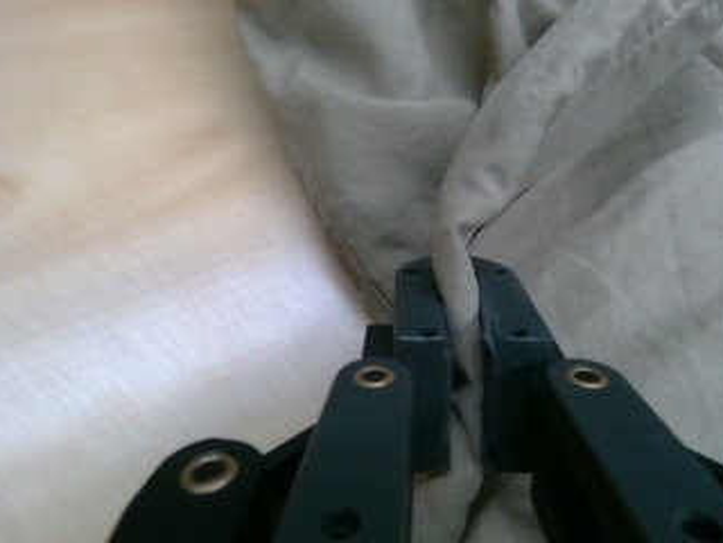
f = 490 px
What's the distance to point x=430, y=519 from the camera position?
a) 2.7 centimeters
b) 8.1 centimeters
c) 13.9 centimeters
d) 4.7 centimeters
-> b
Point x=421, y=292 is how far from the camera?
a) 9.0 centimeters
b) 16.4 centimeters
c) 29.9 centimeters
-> a
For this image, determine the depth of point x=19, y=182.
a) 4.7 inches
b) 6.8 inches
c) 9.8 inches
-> a
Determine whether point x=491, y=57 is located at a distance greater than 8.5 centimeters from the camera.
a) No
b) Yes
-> b
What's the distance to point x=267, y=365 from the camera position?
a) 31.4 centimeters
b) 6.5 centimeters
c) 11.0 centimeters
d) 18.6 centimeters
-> c
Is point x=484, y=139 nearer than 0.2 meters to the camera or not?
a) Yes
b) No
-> a
